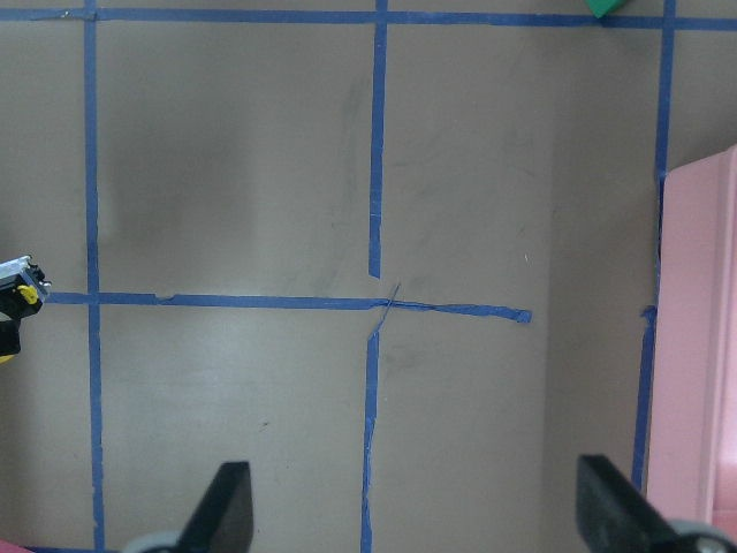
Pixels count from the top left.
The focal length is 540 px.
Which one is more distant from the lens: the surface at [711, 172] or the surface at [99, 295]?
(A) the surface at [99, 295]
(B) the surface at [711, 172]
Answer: A
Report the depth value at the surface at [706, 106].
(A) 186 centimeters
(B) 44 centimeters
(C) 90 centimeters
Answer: B
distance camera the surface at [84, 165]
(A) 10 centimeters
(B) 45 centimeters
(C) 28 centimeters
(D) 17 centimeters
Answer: B
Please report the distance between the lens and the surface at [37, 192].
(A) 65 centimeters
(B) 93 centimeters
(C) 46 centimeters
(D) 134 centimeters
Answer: C
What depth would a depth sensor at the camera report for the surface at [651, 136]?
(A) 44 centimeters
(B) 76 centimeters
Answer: A
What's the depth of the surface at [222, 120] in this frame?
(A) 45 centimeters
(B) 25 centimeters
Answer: A
